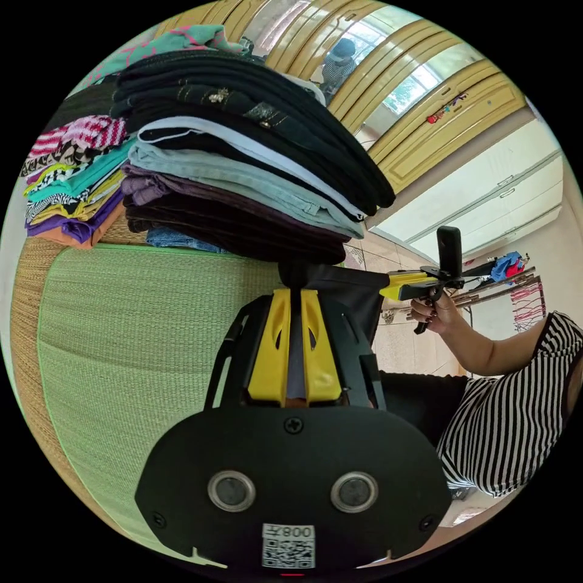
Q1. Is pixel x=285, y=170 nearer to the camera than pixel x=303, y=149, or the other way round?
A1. Pixel x=303, y=149

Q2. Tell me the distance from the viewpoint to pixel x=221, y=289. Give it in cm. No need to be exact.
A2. 28 cm

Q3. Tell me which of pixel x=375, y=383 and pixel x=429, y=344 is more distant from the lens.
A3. Pixel x=429, y=344

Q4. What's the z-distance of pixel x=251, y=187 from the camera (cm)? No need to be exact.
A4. 19 cm

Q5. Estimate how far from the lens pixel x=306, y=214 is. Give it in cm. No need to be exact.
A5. 25 cm

